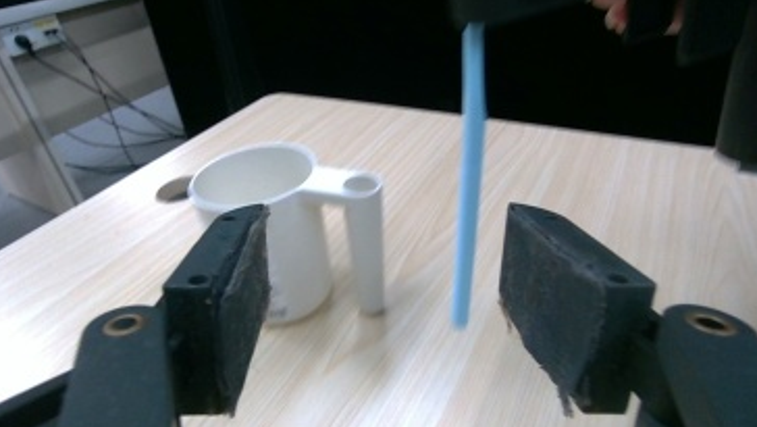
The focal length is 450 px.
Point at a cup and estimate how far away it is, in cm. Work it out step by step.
Position in the image: (271, 173)
Endpoints: (280, 141), (297, 318)
Size in the image = sqrt((297 - 280)**2 + (318 - 141)**2) = 178 px
Real size ~ 11.3 cm
Depth = focal length * real size / size in the image = 450 * 11.3 / 178 = 28.6 cm
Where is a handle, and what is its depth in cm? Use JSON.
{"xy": [344, 188], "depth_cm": 24.2}
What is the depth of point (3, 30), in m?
1.25
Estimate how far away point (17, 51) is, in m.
1.29
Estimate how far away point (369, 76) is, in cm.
114.9
